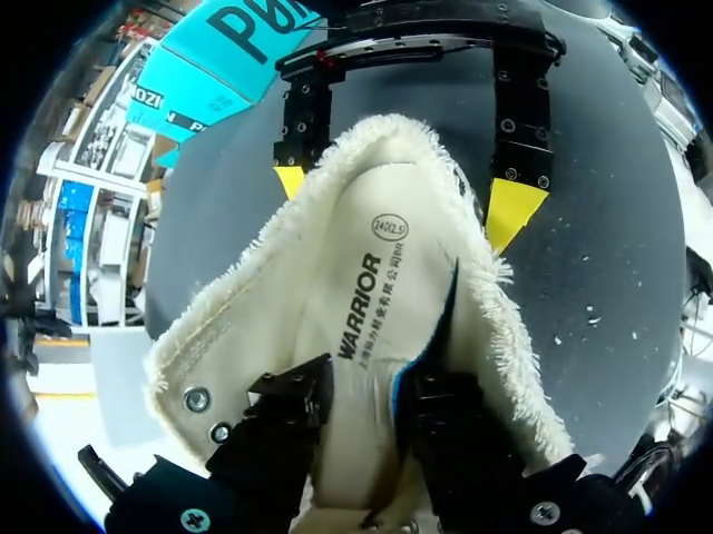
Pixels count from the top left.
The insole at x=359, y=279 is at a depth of 0.102 m.
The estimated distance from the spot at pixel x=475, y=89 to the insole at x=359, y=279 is 0.144 m.
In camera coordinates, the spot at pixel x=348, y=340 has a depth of 0.100 m.
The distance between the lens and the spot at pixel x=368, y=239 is 0.102 m.
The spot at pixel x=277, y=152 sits 0.099 m from the camera.
